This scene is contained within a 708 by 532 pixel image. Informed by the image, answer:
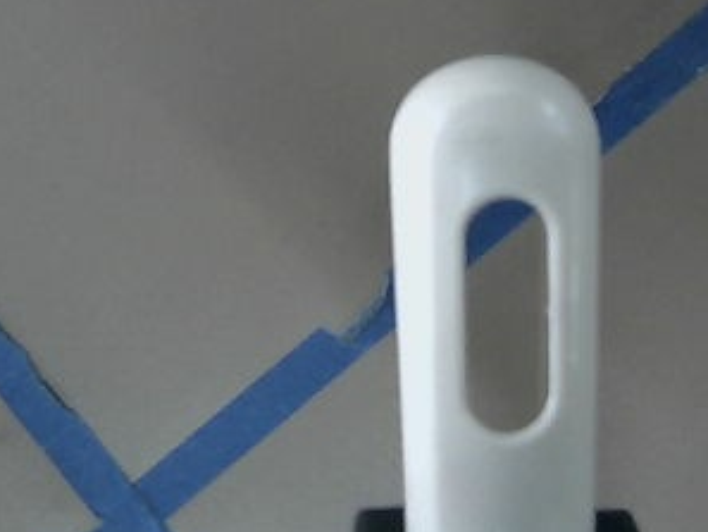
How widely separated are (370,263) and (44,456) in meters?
0.077

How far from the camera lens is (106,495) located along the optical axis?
232 mm

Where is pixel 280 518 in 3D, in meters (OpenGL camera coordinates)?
(-0.015, -0.051, -0.230)

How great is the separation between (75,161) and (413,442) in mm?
117

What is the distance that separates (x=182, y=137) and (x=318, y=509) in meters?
0.081

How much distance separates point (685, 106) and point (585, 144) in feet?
0.306

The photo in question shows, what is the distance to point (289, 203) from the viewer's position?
0.228 metres

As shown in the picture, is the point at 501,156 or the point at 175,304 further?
the point at 175,304

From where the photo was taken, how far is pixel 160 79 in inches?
9.00

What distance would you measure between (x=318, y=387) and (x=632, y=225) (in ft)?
0.236

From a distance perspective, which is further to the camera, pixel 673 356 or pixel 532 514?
pixel 673 356

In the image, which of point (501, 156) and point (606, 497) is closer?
point (501, 156)

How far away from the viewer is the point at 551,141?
136 millimetres

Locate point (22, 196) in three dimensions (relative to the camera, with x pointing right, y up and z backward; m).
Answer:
(-0.068, 0.014, -0.231)

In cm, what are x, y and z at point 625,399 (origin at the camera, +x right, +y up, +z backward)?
(5.5, -2.7, -22.4)

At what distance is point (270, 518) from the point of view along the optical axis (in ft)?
0.754

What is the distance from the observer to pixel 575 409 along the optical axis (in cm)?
14.1

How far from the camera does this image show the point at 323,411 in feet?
0.749

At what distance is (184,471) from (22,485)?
3.3 centimetres

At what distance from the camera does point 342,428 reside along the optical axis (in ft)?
0.749

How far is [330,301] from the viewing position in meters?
0.228
